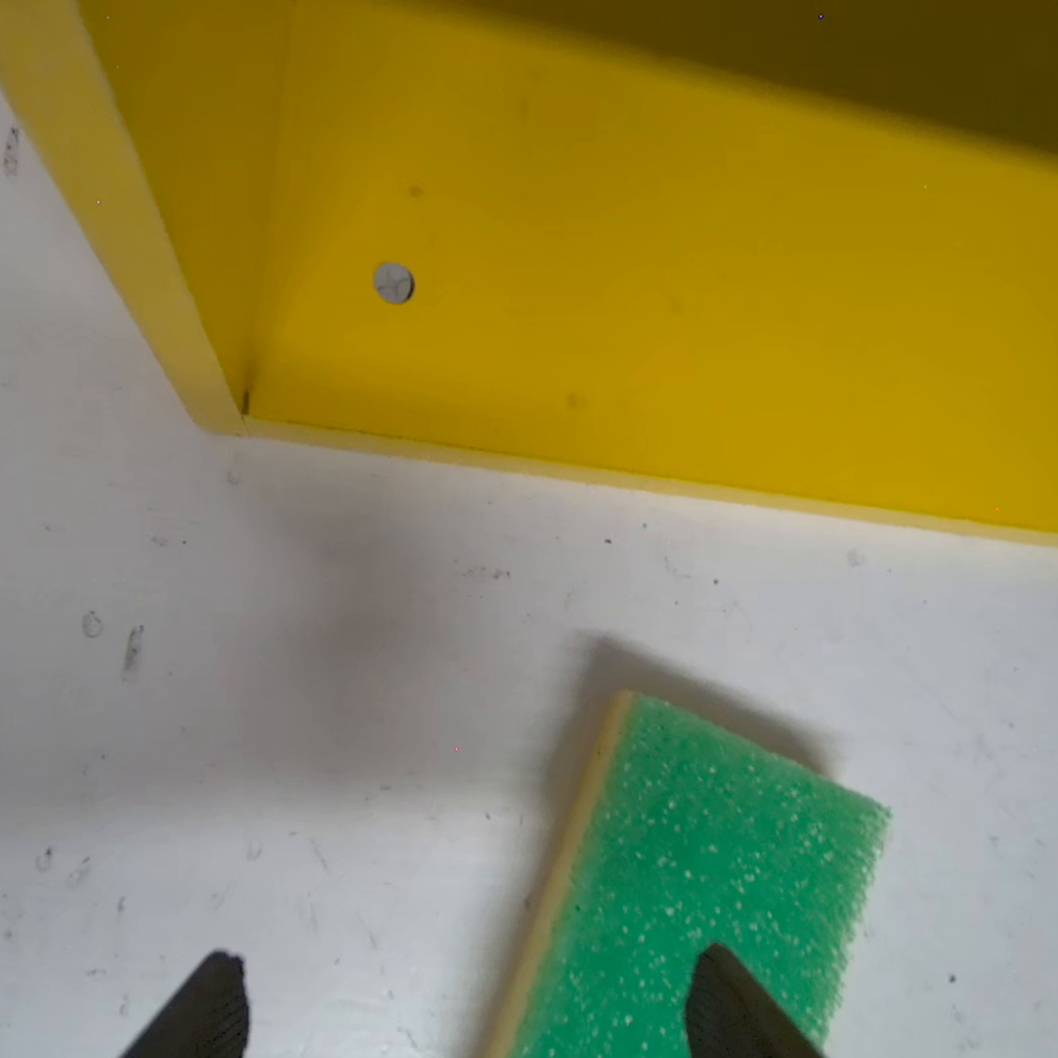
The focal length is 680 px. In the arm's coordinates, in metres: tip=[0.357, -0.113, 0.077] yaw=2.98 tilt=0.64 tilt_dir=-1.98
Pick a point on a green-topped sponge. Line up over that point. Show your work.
Green-topped sponge: pixel (672, 919)
Where the gripper would land: (404, 864)
Offset right in the picture: about 0.057 m
Offset up in the picture: about -0.009 m
Picture right, in the arm's axes = (cos(yaw), sin(yaw)) = (cos(2.98), sin(2.98)) = (-0.987, 0.161)
Picture up, in the arm's axes = (-sin(yaw), cos(yaw)) = (-0.161, -0.987)
Move = offset right * picture right + offset up * picture up = 0.057 * (-0.987, 0.161) + (-0.009) * (-0.161, -0.987) = (-0.055, 0.018) m
New position = tip + move = (0.357, -0.113) + (-0.055, 0.018) = (0.302, -0.095) m
Length of the move = sqrt((-0.055)^2 + 0.018^2) = 0.058 m
Lined up before the move (within 0.02 m)? 0.058 >= 0.02, so no
